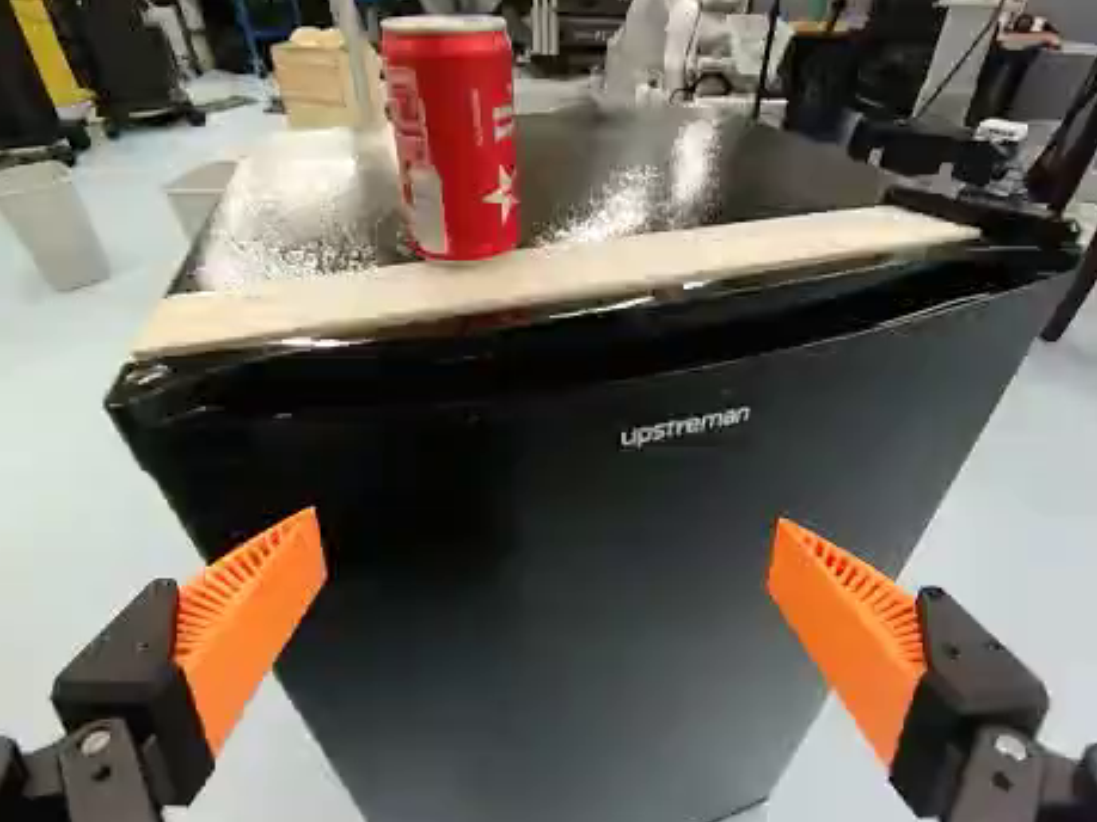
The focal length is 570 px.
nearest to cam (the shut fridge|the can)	The can.
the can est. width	5 cm.
